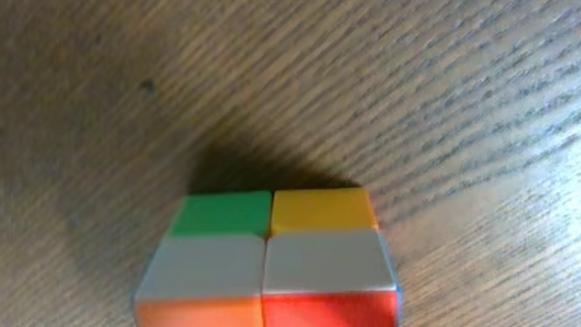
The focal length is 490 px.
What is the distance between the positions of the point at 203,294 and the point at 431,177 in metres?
0.072

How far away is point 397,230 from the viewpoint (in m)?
0.138

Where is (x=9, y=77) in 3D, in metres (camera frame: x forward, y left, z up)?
(0.125, 0.074, 0.023)

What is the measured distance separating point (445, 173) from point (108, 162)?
0.299ft

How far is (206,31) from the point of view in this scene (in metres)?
0.121

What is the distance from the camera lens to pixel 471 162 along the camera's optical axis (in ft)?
0.432

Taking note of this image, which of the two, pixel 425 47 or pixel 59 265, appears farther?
pixel 59 265

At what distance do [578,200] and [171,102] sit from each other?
0.110 m

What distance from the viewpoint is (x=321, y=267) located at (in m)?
0.095

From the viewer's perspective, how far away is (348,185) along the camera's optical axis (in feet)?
0.440

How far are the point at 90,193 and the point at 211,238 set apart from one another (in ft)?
0.162

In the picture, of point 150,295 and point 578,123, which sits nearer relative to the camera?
point 150,295

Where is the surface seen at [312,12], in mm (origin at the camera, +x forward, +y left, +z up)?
(120, -5, 35)

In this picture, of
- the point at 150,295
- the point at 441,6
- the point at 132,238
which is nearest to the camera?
the point at 150,295

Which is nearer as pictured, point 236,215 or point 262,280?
point 262,280

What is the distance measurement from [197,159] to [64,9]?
0.163 feet

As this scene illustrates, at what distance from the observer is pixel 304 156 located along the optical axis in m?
0.131

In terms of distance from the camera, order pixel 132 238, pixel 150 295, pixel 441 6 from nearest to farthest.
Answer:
pixel 150 295 < pixel 441 6 < pixel 132 238

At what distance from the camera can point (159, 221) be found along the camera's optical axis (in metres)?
0.139

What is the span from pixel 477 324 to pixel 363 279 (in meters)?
0.077

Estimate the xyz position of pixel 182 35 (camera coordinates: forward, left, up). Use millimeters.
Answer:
(122, 27, 31)

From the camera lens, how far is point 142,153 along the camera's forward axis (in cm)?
13.2

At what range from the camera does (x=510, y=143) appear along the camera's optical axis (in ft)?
0.425
